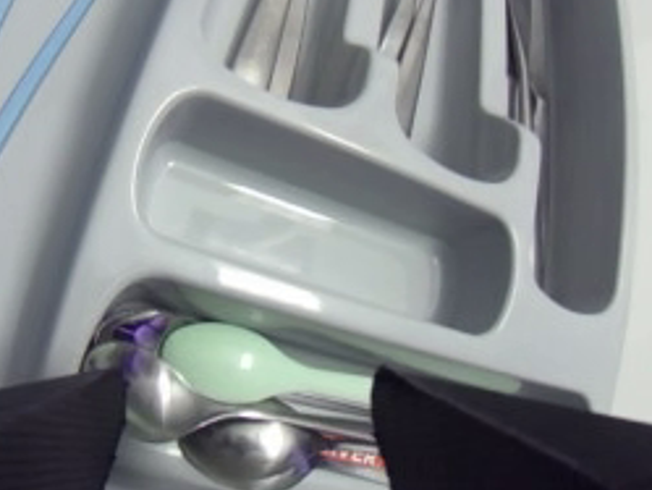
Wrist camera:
How far does the surface at <462, 208> sit from the surface at <195, 51>? Approx. 100mm.
Determine the distance from the surface at <192, 174> to the surface at <412, 87>. Approx. 109mm.
How far is the surface at <318, 383> away from the surface at <305, 480>? Approx. 32mm.
